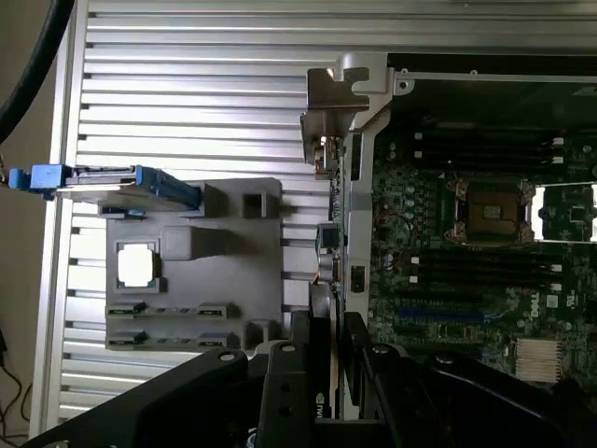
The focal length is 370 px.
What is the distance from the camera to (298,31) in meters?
0.449

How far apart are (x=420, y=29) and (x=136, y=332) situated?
1.638ft

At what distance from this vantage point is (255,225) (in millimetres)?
442

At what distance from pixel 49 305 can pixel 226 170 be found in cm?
28.7

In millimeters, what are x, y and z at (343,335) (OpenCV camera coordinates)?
(18, 41, 141)

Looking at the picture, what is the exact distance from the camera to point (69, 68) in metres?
0.476

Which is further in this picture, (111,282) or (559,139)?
(111,282)

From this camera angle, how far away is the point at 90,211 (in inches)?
18.32

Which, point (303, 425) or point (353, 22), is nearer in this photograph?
point (303, 425)

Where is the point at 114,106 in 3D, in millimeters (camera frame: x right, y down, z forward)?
(-239, -158, 474)

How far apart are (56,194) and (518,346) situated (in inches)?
19.00

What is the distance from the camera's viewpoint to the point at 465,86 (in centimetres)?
28.1

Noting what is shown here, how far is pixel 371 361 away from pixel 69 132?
1.674 ft

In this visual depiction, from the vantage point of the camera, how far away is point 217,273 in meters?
0.443

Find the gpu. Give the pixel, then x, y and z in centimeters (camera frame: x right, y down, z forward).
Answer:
[324, 313], at (1.1, 3.4, 14.8)

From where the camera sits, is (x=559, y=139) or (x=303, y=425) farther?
(x=559, y=139)

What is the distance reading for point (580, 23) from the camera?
0.420m

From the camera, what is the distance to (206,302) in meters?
0.441
